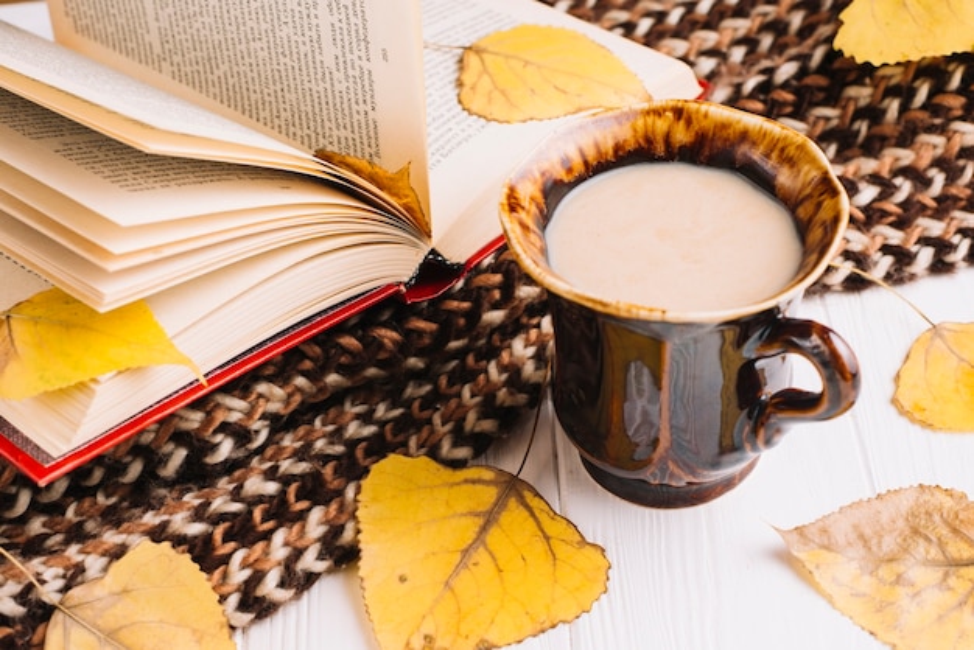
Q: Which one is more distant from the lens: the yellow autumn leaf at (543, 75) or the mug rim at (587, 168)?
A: the yellow autumn leaf
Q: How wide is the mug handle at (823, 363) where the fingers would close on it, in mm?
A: 26 millimetres
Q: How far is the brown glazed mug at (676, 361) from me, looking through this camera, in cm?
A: 41.9 centimetres
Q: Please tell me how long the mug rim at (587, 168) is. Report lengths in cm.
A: 9.3 centimetres
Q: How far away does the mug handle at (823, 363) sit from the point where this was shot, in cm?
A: 41.4 centimetres
